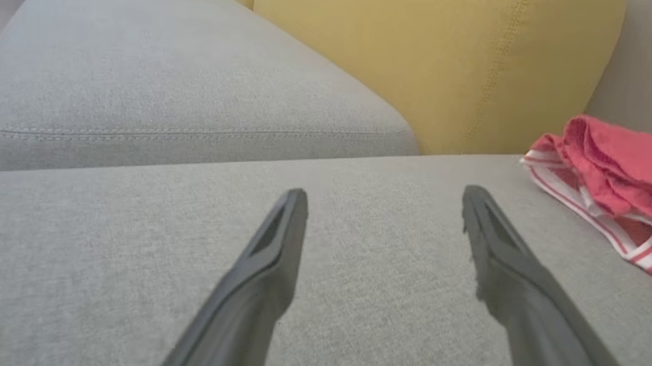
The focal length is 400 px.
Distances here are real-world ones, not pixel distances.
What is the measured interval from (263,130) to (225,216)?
0.819 ft

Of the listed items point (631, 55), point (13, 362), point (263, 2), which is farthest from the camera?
point (263, 2)

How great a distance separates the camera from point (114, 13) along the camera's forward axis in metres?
0.706

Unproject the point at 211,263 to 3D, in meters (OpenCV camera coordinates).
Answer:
(-0.055, 0.039, 0.203)

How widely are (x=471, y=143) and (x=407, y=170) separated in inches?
12.19

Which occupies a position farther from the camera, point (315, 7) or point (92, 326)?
point (315, 7)

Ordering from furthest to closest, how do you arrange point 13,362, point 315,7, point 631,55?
1. point 315,7
2. point 631,55
3. point 13,362

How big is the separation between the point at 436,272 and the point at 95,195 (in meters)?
0.202

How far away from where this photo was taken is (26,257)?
0.627 feet

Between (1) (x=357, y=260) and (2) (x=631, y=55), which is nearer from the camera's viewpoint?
(1) (x=357, y=260)

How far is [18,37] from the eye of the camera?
1.819ft

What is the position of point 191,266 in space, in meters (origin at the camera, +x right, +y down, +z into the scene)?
(-0.063, 0.040, 0.199)

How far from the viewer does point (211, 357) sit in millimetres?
65

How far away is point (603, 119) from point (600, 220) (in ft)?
1.614

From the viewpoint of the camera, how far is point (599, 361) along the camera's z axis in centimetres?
5.5

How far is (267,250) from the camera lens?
8.7 centimetres

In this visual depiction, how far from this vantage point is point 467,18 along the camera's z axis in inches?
22.24

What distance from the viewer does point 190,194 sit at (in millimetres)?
262

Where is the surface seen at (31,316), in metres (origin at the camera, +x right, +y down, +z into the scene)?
(-0.111, 0.050, 0.163)

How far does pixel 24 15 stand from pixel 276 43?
407 mm

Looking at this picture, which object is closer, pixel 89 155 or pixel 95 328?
pixel 95 328

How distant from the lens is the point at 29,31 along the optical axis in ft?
1.901

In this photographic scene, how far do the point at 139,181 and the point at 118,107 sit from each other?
20.0 cm
